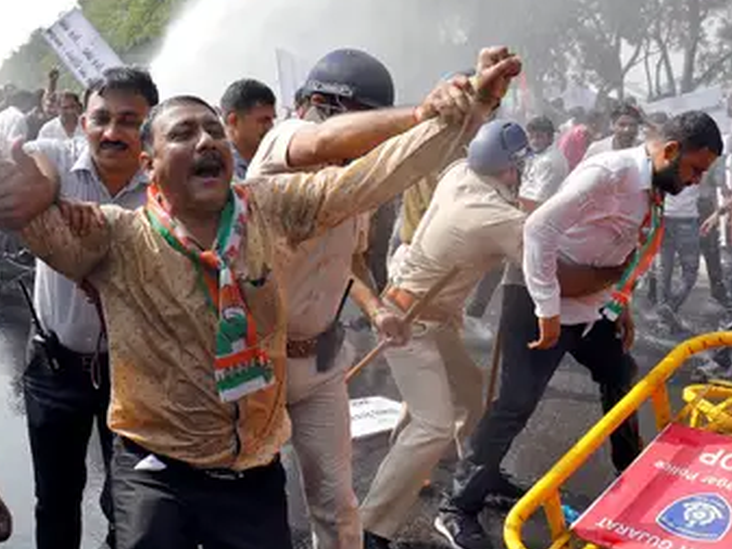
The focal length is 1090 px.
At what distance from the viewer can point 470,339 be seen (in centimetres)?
925

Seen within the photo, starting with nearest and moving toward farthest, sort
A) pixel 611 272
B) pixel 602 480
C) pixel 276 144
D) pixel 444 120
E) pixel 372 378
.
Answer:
pixel 444 120
pixel 276 144
pixel 611 272
pixel 602 480
pixel 372 378

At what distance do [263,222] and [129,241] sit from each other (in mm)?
373

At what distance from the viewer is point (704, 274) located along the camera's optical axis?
14034 millimetres

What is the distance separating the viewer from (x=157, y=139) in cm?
280

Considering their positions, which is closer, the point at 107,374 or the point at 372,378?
the point at 107,374

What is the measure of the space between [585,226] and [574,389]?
129 inches

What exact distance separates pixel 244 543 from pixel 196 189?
0.92m

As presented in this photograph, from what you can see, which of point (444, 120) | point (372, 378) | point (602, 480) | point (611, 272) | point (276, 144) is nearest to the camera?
point (444, 120)

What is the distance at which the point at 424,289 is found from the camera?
4736mm

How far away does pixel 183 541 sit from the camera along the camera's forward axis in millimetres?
2706

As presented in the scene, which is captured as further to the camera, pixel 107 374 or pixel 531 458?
pixel 531 458

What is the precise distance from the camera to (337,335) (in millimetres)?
3813

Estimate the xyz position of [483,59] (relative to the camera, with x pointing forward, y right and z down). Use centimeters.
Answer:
(275, 27, -52)

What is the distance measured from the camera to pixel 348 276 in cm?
388

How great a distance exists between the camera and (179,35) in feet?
109

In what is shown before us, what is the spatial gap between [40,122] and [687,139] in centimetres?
1133

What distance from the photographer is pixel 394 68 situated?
33509mm

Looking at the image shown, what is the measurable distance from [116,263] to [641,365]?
638 cm

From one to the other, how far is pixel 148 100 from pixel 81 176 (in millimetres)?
378

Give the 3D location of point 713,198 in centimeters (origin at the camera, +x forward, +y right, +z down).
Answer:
(1364, 403, -88)

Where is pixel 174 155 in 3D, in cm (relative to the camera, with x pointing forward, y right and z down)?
(277, -49, -30)
